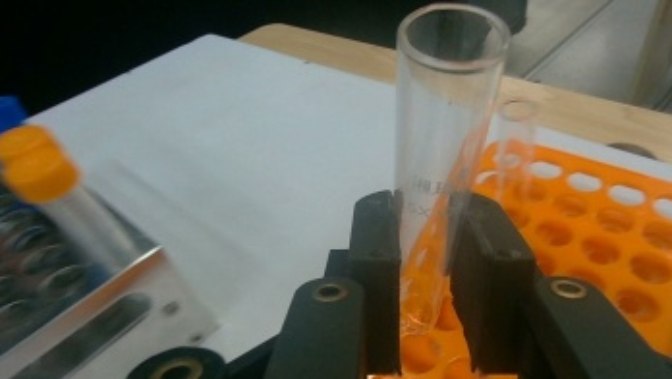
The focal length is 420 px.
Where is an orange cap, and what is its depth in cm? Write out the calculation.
Location: (39, 174)
Edge pixels: (21, 153), (58, 195)
Apparent size = √((58 − 21)² + (195 − 153)²) = 56 px
Physical size ≈ 2.2 cm
Depth = focal length × physical size / apparent size = 420 × 2.2 / 56 = 16.5 cm
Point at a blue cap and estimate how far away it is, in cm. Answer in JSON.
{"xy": [6, 115], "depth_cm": 19.6}
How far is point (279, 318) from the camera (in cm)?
25.1
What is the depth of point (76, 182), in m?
0.163
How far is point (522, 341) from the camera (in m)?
0.081
